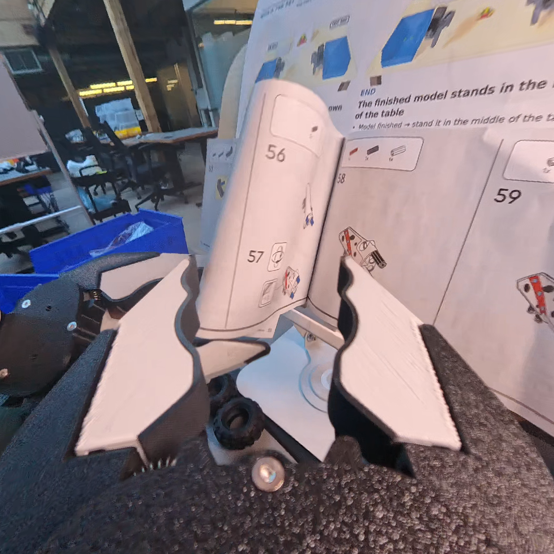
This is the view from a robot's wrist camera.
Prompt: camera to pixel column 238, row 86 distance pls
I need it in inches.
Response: 11.9 inches

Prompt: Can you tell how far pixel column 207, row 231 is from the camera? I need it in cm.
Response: 34.8 centimetres

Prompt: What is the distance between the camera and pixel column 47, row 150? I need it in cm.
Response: 204.0 centimetres

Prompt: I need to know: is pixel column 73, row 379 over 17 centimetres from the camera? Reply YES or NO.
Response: NO

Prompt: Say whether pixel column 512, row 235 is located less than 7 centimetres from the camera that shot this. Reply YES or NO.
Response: NO

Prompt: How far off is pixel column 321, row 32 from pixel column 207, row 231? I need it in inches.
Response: 8.4 inches

